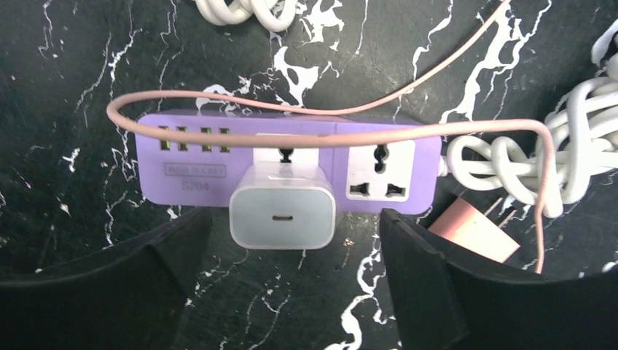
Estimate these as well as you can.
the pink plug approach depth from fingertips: 0.6cm
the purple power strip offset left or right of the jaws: left 5.8cm
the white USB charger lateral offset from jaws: left 0.3cm
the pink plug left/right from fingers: right 10.3cm
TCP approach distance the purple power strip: 3.0cm
